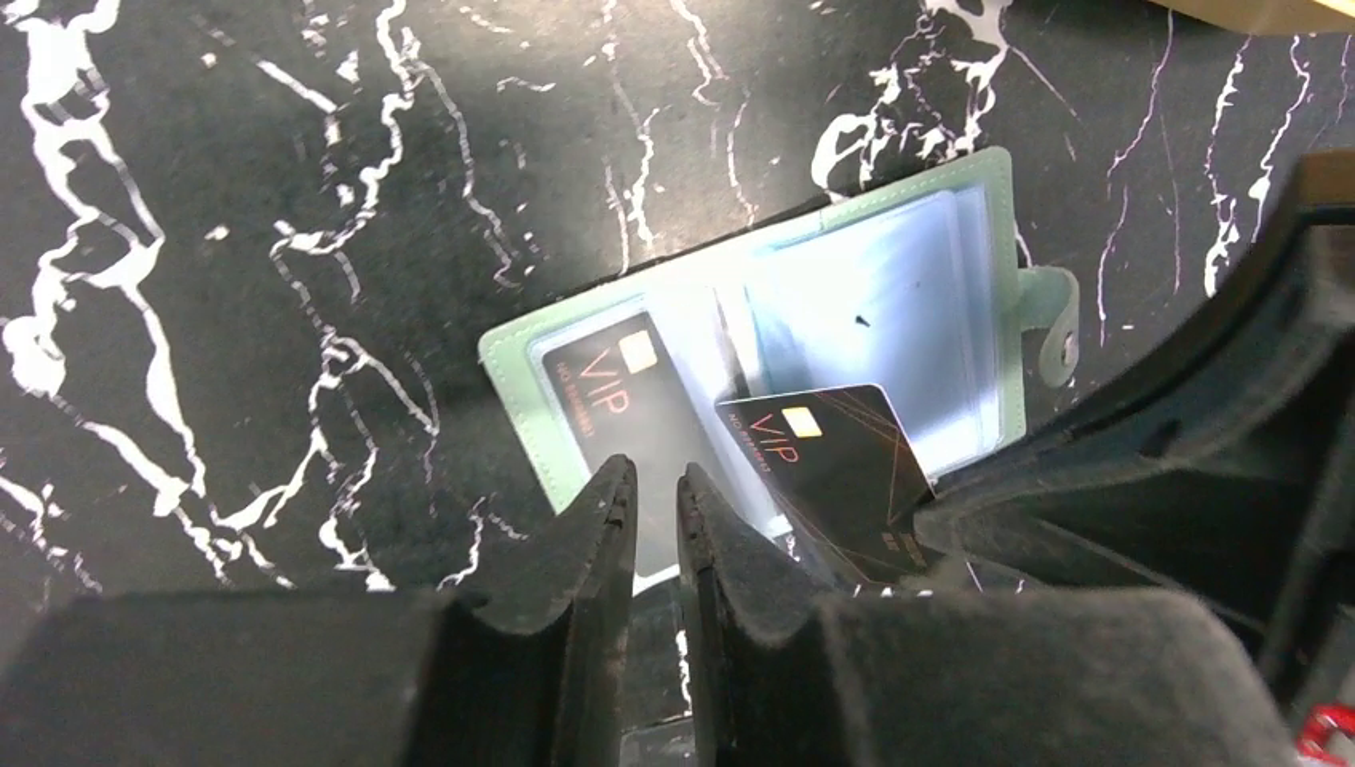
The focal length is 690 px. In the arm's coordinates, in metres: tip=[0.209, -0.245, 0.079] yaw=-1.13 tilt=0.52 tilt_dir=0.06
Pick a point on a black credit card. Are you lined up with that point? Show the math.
Black credit card: at (820, 440)
Spot straight below the gripper: (617, 380)
Error right in the image ≈ 0.054 m
Error up in the image ≈ -0.014 m
Image right, in the arm's axes = (cos(yaw), sin(yaw)) = (cos(-1.13), sin(-1.13)) = (0.427, -0.904)
Image up, in the arm's axes = (-sin(yaw), cos(yaw)) = (0.904, 0.427)
Move = error right * image right + error up * image up = 0.054 * (0.427, -0.904) + (-0.014) * (0.904, 0.427) = (0.010, -0.055) m
Target = tip + move = (0.209, -0.245) + (0.010, -0.055) = (0.219, -0.300) m
Length of the move = sqrt(0.010^2 + (-0.055)^2) = 0.056 m
Lined up (within 0.02 m)? 0.056 >= 0.02, so no
